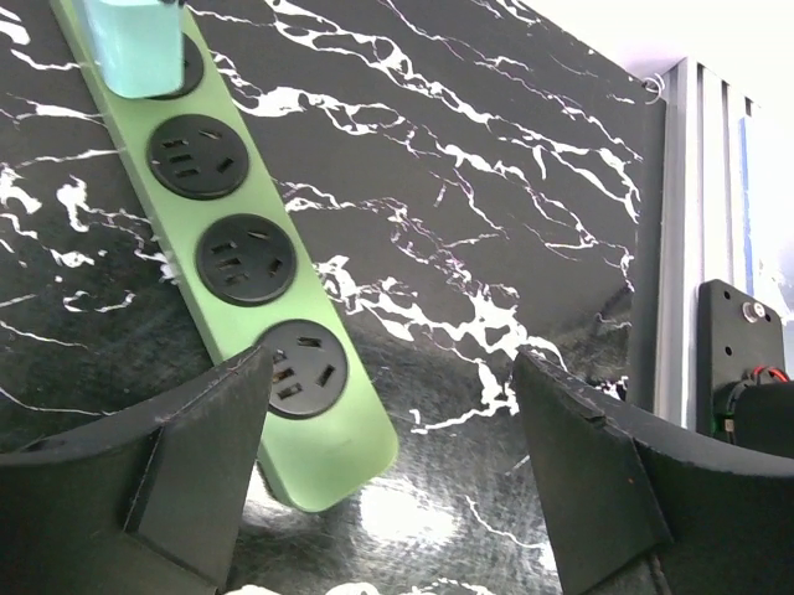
**Must the end effector translate rightward to align with the socket strip @ column 318, row 459?**
no

**left or right of the gripper, the teal plug @ column 133, row 36?**
left

**the depth at the socket strip @ column 318, row 459 (centimeters)? Just the number.**
16.9

**how far forward must the claw go to be level with the teal plug @ column 133, row 36
(Unit: centimeters) Just the number.**
8.0

